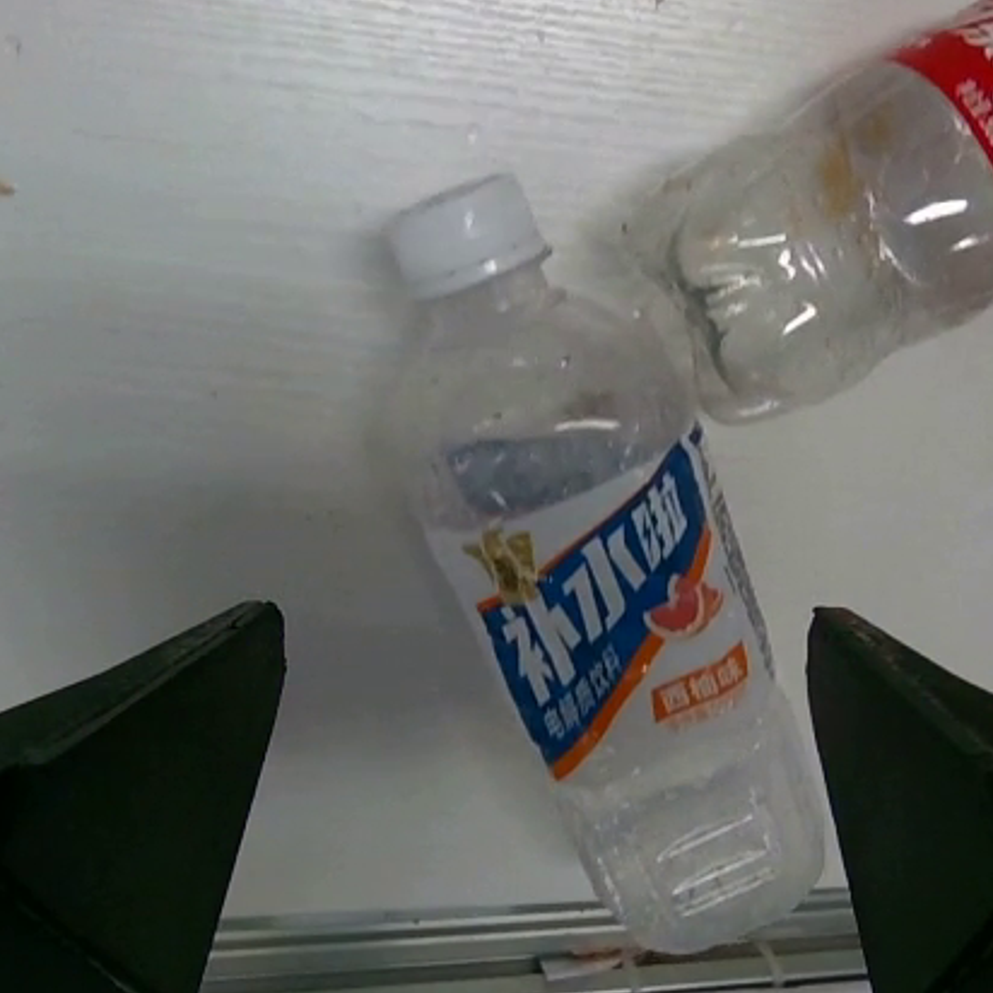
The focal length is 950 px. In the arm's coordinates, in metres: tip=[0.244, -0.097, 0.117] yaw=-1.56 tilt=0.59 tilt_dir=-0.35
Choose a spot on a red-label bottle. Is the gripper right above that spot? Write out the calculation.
Red-label bottle: at (907, 174)
Going straight down, the gripper lands at: (499, 532)
Offset right in the image ≈ 0.090 m
Offset up in the image ≈ 0.068 m
Image right, in the arm's axes = (cos(yaw), sin(yaw)) = (cos(-1.56), sin(-1.56)) = (0.011, -1.000)
Image up, in the arm's axes = (-sin(yaw), cos(yaw)) = (1.000, 0.011)
Move = offset right × image right + offset up × image up = 0.090 × (0.011, -1.000) + 0.068 × (1.000, 0.011) = (0.069, -0.089) m
Target = tip + move = (0.244, -0.097) + (0.069, -0.089) = (0.313, -0.186) m
Length of the move = √(0.069² + (-0.089)²) = 0.113 m
Lined up (within 0.02 m)? 0.113 ≥ 0.02, so no
